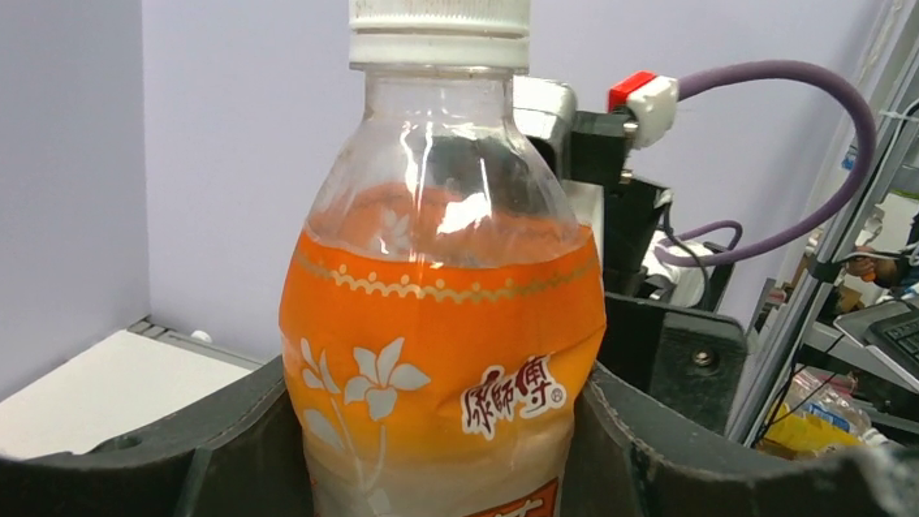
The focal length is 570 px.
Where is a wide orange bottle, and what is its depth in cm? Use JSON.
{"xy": [441, 307], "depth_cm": 8.7}
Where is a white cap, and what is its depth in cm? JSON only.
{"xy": [438, 13], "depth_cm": 9.2}
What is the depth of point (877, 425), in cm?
112.0
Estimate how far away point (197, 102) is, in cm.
88.1
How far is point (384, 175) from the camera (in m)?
0.097
